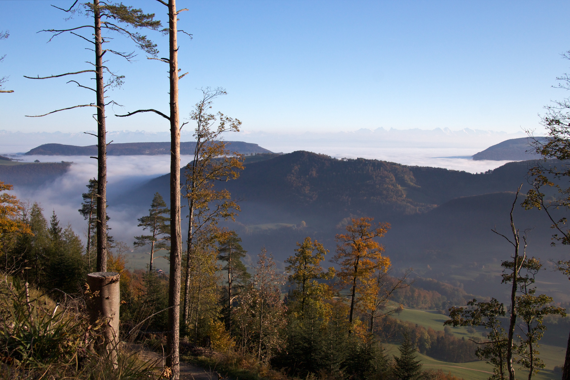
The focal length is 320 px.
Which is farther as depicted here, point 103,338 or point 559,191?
point 559,191

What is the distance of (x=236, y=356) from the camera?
41.2 feet

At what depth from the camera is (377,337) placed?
20672 mm

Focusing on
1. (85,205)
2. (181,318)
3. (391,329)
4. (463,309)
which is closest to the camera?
(463,309)

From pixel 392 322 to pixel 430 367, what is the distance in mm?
18727

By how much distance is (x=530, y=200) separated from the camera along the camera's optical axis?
1023cm

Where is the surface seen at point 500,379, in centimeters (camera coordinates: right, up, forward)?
(880, -774, 1291)

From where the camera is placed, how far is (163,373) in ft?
12.4

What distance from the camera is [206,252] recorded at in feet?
71.0

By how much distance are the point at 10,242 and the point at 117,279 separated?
21538 millimetres

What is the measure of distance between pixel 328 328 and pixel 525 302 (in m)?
9.09

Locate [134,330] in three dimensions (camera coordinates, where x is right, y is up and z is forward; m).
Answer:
(-1.83, -1.71, 3.85)

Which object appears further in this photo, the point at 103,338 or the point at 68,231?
the point at 68,231

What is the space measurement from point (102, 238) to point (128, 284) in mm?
26858

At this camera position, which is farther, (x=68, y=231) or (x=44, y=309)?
(x=68, y=231)

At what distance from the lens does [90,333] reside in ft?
12.4

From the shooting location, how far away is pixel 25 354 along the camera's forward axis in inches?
123

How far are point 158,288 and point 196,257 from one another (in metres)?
8.63

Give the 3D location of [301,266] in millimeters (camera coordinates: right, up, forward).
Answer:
(1179, -5490, 22781)

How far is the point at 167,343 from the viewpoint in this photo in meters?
7.83

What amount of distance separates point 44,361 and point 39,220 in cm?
3767

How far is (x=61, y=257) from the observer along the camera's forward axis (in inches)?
910

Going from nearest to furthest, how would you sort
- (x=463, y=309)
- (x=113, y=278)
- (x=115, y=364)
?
1. (x=115, y=364)
2. (x=113, y=278)
3. (x=463, y=309)
